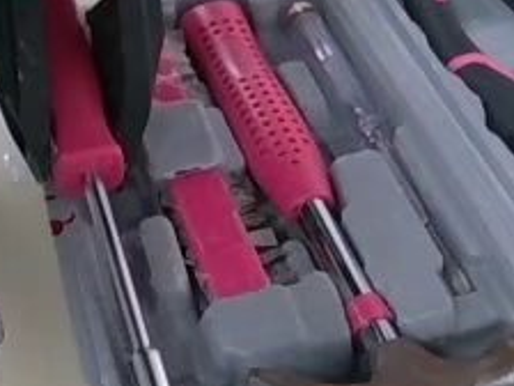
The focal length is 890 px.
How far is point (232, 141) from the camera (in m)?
0.27
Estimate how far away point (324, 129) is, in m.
0.28
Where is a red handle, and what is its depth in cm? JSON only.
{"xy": [281, 152], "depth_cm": 26.0}
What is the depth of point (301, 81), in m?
0.29
